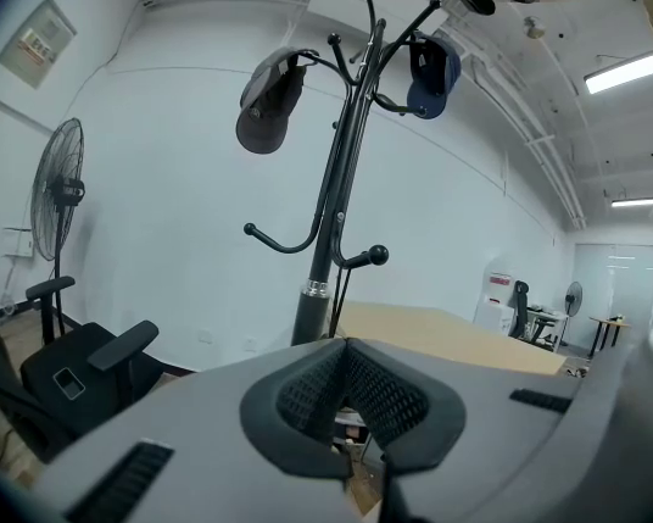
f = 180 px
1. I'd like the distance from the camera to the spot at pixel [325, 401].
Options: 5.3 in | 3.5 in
3.5 in
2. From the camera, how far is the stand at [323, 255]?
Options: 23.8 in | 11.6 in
11.6 in
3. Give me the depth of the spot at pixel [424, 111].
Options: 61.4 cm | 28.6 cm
28.6 cm
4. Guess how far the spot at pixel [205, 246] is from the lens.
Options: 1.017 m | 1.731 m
1.017 m
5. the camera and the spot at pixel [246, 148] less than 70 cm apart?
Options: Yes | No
Yes
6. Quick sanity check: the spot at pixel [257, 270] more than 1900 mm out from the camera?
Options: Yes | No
No
